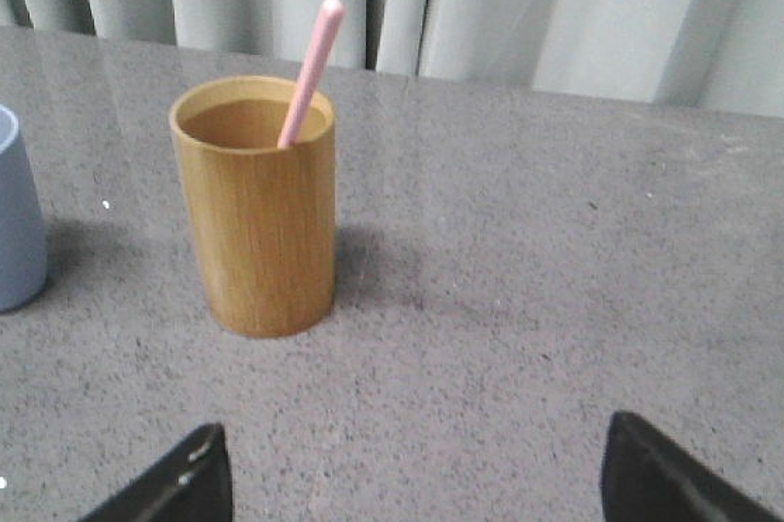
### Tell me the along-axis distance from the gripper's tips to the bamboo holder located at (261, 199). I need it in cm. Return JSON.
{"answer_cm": 23.6}

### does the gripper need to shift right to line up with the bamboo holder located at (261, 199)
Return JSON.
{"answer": false}

